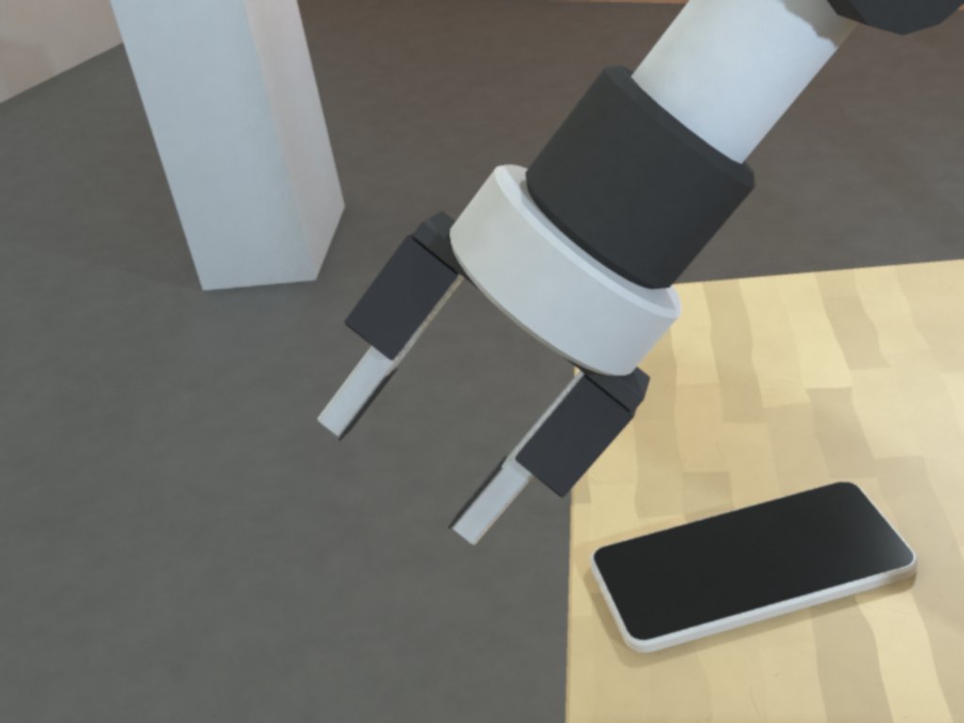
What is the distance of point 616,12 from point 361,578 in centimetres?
255.4

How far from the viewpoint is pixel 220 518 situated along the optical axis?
74.32 inches

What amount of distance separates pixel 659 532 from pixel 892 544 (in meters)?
0.120

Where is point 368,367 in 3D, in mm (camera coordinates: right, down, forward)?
(-36, 2, 376)

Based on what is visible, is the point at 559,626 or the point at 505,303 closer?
the point at 505,303

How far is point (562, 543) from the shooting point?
5.642 ft

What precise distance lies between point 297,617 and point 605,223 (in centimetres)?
143.9

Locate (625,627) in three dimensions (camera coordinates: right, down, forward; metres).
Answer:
(0.072, 0.133, 0.585)

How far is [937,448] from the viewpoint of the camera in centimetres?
67.5

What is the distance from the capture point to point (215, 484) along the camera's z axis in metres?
1.966

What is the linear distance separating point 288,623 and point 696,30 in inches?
57.60

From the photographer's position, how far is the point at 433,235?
1.160 ft

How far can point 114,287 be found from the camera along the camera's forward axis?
2.636 metres

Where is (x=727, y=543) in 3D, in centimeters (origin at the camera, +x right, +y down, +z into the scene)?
(13.1, 9.7, 62.3)

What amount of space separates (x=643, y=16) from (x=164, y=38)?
1.874 metres

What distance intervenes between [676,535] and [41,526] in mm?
1559

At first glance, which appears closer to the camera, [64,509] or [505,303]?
[505,303]

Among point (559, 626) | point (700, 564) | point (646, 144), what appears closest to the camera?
point (646, 144)

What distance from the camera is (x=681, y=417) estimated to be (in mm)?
734

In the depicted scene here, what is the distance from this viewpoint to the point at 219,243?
2484 millimetres

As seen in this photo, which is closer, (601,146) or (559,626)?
(601,146)

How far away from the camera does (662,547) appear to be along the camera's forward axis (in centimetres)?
62.8

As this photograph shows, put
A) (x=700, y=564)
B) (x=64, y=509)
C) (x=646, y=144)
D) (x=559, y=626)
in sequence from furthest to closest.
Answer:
(x=64, y=509)
(x=559, y=626)
(x=700, y=564)
(x=646, y=144)
